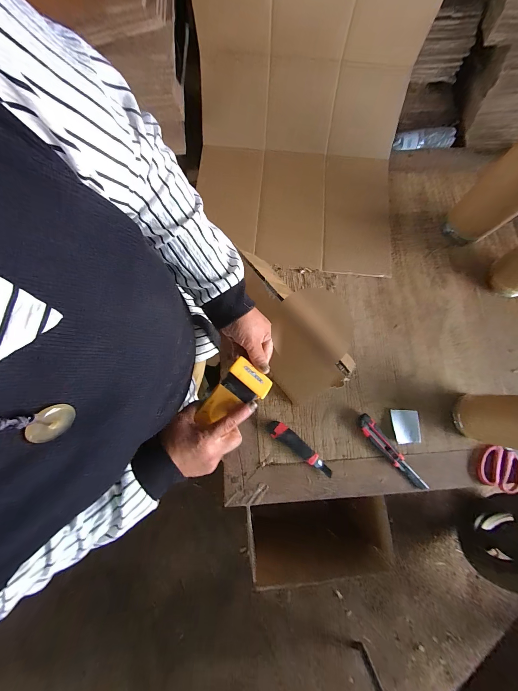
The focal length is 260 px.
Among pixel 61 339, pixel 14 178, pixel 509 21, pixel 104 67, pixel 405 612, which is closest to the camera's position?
pixel 14 178

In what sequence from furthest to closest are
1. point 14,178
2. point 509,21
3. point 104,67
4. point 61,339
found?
point 509,21
point 104,67
point 61,339
point 14,178

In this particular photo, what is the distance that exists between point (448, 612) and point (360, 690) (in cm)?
44.9

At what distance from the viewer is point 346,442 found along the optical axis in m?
0.62

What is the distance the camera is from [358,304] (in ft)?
2.31

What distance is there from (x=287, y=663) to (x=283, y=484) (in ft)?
3.69

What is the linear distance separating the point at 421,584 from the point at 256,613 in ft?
2.63

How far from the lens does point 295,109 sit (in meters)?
0.81

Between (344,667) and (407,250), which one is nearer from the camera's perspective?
(407,250)

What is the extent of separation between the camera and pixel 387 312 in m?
0.70

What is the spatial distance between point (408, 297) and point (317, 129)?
25.16 inches

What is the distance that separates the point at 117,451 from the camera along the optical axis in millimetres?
237

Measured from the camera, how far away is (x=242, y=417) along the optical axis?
35.9 centimetres

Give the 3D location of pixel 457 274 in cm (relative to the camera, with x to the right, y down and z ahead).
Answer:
(54.7, -19.5, 70.4)

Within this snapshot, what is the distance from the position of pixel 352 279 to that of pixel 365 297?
0.207 feet

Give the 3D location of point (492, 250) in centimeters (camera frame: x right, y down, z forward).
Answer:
(65.7, -26.6, 71.8)

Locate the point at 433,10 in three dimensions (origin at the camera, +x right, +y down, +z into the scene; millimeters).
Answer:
(382, -733, 560)

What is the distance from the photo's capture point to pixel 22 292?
131 millimetres

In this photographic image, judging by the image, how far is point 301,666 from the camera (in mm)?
1070

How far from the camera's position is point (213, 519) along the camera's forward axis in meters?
1.48

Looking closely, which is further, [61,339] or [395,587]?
[395,587]

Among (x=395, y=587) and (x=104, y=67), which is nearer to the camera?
(x=104, y=67)

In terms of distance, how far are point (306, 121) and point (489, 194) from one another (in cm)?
59.3
